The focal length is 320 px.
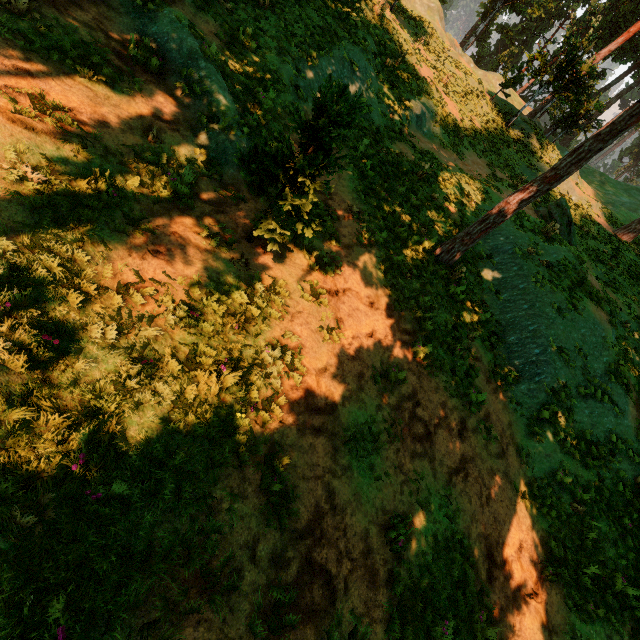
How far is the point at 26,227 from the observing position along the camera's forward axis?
4434 millimetres

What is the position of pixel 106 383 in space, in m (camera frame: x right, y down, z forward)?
(-2.90, 0.86, 4.34)

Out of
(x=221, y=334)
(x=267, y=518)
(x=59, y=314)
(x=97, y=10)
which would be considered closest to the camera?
(x=59, y=314)

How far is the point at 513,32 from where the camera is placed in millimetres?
49062

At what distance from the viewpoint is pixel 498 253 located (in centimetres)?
1371

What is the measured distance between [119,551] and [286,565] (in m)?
2.32

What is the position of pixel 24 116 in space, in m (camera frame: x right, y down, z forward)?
(-4.67, -3.22, 5.06)

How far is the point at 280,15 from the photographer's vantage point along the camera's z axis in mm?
12023

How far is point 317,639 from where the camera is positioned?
15.0ft

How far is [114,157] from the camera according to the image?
233 inches

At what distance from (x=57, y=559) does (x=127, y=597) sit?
840mm

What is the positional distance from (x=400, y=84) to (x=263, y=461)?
1914cm

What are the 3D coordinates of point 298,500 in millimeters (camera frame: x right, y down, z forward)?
(-354, 2975, 5273)

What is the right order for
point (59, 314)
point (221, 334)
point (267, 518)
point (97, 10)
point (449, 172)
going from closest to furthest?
1. point (59, 314)
2. point (267, 518)
3. point (221, 334)
4. point (97, 10)
5. point (449, 172)

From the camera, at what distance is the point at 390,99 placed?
15.3m

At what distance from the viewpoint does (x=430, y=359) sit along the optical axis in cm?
939

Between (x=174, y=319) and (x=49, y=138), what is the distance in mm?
3571

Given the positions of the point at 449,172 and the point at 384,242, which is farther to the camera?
the point at 449,172

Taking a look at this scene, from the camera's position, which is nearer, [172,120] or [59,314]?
[59,314]

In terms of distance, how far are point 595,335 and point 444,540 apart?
10265 millimetres

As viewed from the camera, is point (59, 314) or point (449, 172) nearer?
point (59, 314)

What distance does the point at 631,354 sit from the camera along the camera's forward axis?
14438mm

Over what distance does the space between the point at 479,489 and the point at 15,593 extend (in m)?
8.72
